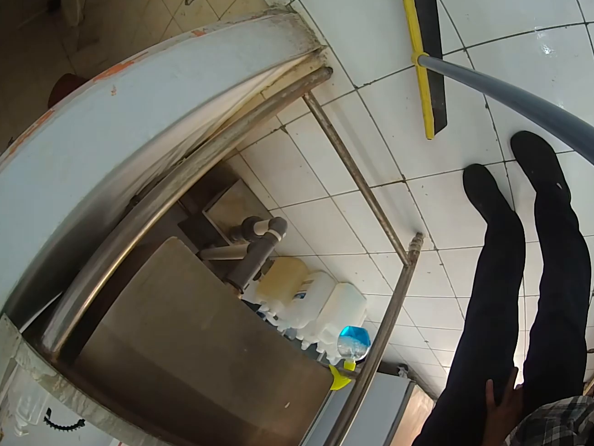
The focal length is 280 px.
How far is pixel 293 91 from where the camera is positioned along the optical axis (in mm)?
527

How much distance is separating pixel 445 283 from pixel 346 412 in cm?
65.1

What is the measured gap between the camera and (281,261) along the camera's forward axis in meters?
1.480

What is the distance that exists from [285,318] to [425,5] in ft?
4.510

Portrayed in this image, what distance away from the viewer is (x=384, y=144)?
715mm

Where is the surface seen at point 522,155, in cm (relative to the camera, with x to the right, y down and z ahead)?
(51.1, -15.9, 47.5)

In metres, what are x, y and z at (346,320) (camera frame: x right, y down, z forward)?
(0.232, 0.470, 1.283)

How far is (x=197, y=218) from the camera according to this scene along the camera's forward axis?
1.414 m

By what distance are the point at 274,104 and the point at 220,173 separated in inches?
32.53

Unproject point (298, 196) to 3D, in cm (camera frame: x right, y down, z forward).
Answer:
(0.6, -10.1, 106.2)

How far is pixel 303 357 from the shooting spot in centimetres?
54.4

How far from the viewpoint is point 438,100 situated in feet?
1.670

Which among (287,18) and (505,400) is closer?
(505,400)

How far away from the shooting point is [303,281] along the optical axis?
1372mm

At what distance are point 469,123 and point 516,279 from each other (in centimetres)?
38.4

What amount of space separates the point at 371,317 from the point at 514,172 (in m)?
1.143

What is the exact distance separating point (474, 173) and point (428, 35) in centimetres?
37.5

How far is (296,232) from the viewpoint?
4.194 ft

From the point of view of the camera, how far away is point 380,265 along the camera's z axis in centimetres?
111.6
